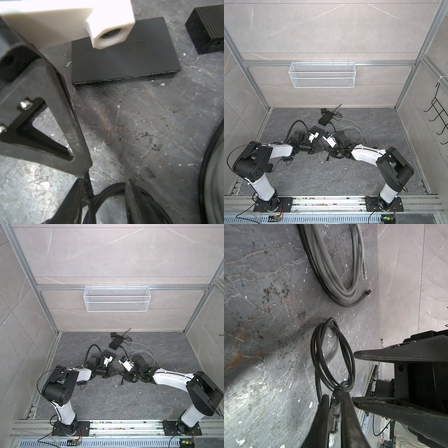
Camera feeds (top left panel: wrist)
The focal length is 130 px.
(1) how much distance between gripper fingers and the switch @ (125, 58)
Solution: 0.165m
